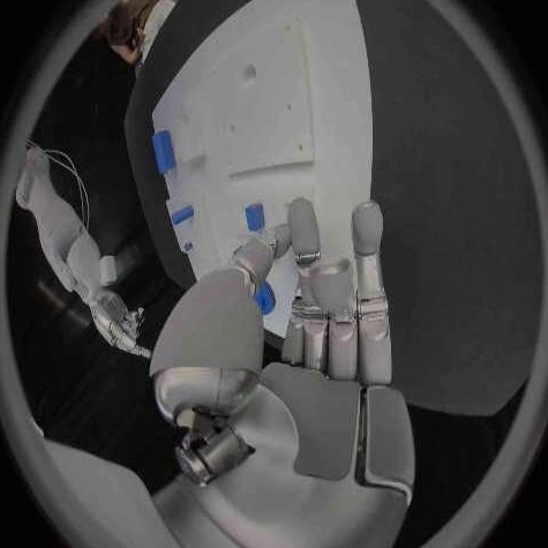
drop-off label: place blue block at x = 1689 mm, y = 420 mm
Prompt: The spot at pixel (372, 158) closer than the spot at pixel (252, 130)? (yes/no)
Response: yes

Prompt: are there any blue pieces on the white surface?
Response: Yes, several.

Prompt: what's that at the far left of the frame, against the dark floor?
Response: It's a light grey robot arm with a hand on the end.

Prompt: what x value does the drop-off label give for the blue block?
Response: 1689 mm

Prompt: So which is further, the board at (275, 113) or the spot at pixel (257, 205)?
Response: spot at pixel (257, 205)

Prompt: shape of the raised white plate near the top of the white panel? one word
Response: Rectangular

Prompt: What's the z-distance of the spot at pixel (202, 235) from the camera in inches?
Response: 10.5

